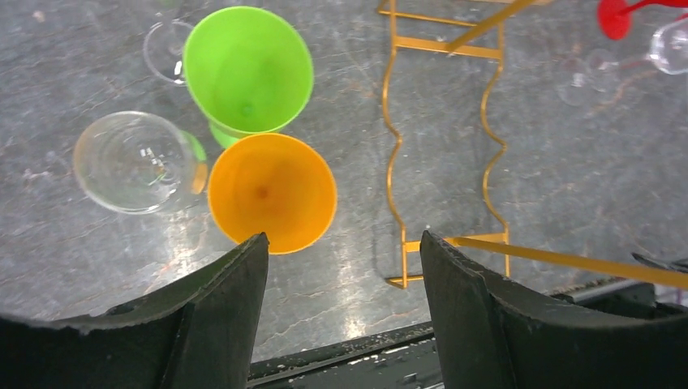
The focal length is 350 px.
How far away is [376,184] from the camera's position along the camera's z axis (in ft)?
1.432

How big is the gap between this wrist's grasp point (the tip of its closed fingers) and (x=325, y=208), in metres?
0.111

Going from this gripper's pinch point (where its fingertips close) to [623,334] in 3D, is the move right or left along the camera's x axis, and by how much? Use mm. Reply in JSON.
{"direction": "right", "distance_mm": 36}

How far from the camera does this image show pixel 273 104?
12.00 inches

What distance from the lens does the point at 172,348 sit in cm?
6.7

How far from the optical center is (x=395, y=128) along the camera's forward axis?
44.5cm

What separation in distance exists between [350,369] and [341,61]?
1.229ft

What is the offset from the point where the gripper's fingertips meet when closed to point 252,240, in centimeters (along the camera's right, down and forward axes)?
(-3.4, -0.2, -2.0)

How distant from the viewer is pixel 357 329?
0.429 m

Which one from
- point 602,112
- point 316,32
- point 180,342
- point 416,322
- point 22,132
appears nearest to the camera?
point 180,342

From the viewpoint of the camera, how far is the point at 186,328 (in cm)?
7.3

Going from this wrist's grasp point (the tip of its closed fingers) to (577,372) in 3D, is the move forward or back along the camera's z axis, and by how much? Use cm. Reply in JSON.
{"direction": "back", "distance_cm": 9.6}

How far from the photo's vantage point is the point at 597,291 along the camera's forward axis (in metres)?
0.557

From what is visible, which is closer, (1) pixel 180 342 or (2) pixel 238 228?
(1) pixel 180 342

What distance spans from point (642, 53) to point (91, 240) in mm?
841

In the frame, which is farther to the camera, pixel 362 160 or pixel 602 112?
pixel 602 112

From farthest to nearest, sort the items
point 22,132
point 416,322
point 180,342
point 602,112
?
point 602,112 → point 416,322 → point 22,132 → point 180,342

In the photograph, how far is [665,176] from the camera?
61.0 centimetres

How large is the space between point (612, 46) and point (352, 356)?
62.8 centimetres

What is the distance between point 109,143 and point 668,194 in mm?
811

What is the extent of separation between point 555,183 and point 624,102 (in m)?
0.204

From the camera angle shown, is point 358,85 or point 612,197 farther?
point 612,197

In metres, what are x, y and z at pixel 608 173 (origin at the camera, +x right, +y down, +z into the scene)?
(0.421, -0.036, 0.566)

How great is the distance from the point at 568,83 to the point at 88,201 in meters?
0.651

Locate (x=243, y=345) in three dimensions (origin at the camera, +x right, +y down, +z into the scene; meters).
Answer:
(-0.034, 0.048, 0.112)

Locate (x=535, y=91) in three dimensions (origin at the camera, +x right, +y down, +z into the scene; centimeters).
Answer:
(27.6, -15.6, 51.7)

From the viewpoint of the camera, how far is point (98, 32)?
1.127 ft
